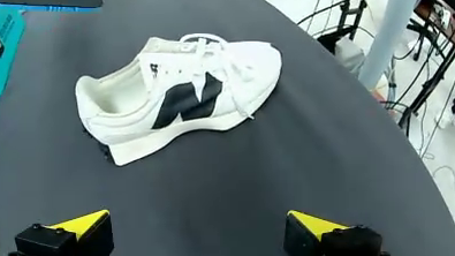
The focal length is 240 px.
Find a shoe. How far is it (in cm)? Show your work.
Position in the image: (197, 82)
Endpoints: (165, 41), (194, 129)
Apparent span = sqrt((194 - 165)^2 + (129 - 41)^2) = 93 px
Physical span ≈ 12.1 cm
Depth = focal length * physical span / apparent span = 240 * 12.1 / 93 = 31.2 cm
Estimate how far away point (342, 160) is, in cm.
28.3
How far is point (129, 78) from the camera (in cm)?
29.5
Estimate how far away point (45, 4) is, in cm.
15.3
